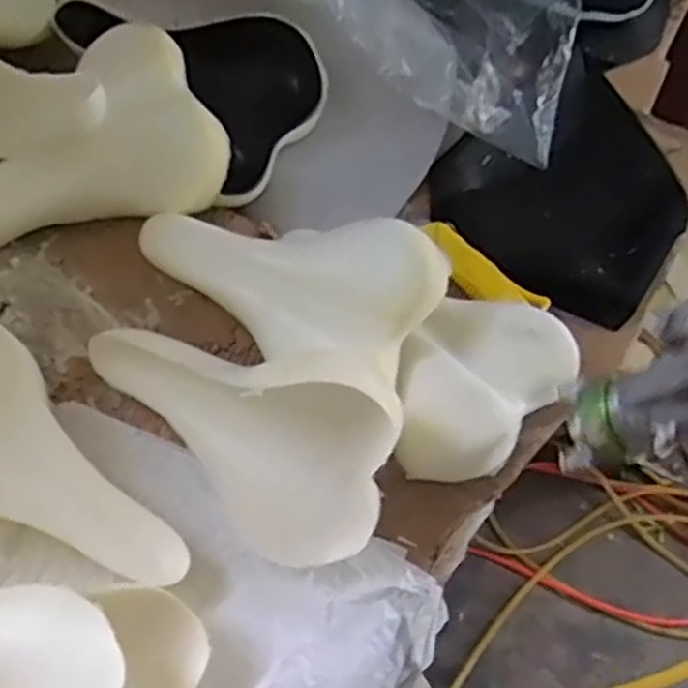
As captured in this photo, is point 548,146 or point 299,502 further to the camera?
point 548,146

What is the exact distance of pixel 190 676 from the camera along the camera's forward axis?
0.486 metres

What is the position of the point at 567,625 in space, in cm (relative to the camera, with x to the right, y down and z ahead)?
(37.6, 47.8, 128.2)

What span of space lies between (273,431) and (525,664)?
3.081 ft

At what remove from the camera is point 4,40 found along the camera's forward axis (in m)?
0.702

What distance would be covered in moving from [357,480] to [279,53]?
15.05 inches

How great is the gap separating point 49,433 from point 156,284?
0.546 feet

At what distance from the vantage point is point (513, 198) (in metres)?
0.704

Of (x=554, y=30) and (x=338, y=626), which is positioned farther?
(x=554, y=30)

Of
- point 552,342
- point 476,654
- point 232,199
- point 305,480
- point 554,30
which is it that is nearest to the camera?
point 305,480

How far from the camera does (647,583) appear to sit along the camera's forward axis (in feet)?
4.415

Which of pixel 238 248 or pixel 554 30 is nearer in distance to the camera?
pixel 238 248

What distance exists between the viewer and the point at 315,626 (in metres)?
0.544

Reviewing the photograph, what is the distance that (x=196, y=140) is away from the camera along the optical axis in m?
0.638

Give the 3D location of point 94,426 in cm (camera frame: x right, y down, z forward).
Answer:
(-20.2, 6.6, 59.1)

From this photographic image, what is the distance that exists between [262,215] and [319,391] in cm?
25.6

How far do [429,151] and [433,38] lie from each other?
105mm

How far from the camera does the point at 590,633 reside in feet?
4.189

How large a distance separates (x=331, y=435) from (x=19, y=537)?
0.853 ft

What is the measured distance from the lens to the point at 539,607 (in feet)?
4.239

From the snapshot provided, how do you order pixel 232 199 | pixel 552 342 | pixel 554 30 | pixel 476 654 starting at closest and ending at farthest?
pixel 552 342
pixel 232 199
pixel 554 30
pixel 476 654

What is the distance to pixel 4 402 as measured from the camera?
55.0 cm

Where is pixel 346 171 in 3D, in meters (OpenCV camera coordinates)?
(0.000, -0.150, 0.700)
